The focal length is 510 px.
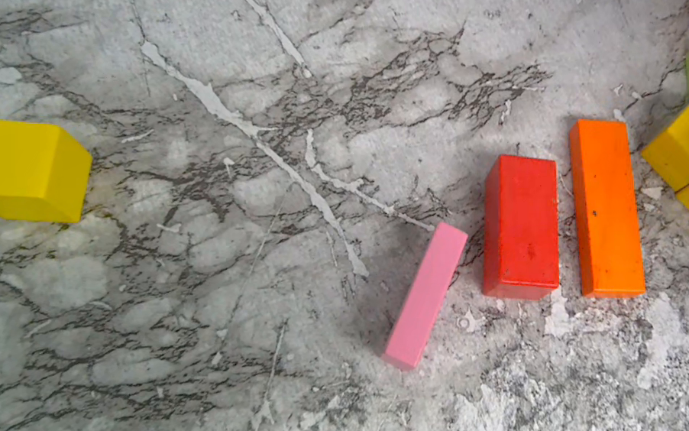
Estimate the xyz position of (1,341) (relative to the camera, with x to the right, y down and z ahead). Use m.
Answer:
(-0.131, 0.047, 0.235)

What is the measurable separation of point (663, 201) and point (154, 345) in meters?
0.256

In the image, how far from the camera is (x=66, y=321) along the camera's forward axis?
237 millimetres

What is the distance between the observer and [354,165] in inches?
10.14

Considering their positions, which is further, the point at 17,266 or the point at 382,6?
the point at 382,6

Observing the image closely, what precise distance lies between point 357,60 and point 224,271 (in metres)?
0.120

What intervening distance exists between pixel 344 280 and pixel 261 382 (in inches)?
2.11

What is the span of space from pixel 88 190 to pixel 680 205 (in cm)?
29.2

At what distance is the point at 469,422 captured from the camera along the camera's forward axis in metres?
0.222

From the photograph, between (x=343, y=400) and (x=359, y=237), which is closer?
(x=343, y=400)

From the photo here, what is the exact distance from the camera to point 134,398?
8.96 inches

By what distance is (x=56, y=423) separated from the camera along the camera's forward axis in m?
0.226

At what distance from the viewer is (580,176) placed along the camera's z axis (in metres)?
0.246

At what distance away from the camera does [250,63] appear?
0.273 metres

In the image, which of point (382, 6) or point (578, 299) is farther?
point (382, 6)

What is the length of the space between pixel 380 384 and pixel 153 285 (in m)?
0.105

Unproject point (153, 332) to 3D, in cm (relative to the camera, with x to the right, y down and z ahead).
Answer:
(-7.7, 4.6, 23.5)

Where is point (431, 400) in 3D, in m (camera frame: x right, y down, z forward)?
(0.041, 0.077, 0.225)

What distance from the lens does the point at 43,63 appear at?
27.1 cm

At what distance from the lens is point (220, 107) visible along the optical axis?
10.47 inches
